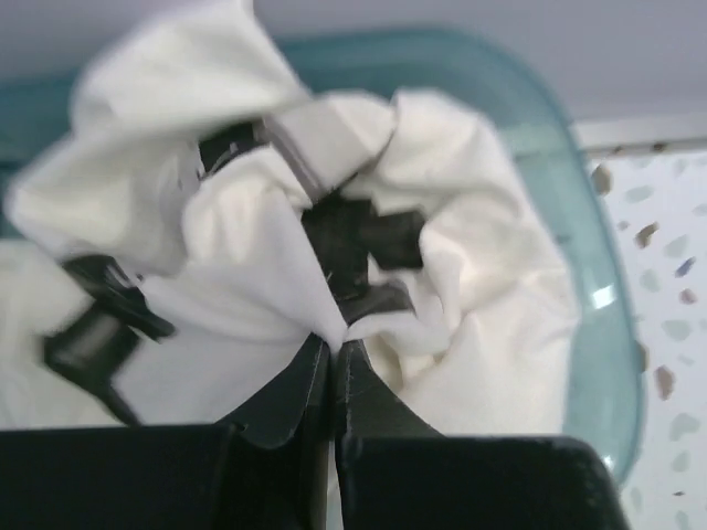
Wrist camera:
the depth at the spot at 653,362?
In camera coordinates, the spot at 653,362 has a depth of 10.8 in.
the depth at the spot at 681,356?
In camera coordinates, the spot at 681,356 has a depth of 10.9 in.
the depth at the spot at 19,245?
In camera coordinates, the spot at 19,245 has a depth of 8.7 in.
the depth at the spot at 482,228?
In camera coordinates, the spot at 482,228 has a depth of 8.2 in.
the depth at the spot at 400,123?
In camera coordinates, the spot at 400,123 has a depth of 8.0 in.
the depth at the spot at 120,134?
In camera coordinates, the spot at 120,134 has a depth of 6.6 in.
